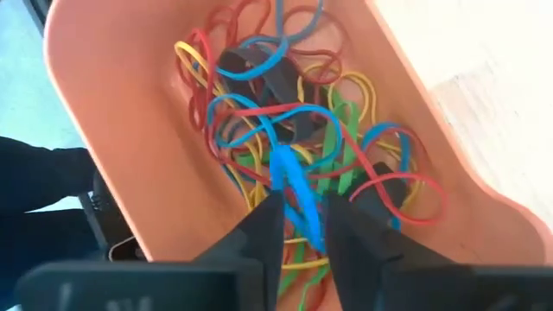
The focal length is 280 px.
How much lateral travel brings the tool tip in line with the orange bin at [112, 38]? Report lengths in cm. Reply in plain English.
9.5 centimetres left, approximately.
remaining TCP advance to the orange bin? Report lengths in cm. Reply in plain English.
About 6.1 centimetres.
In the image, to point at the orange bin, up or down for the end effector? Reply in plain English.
Up, as the camera sees it.
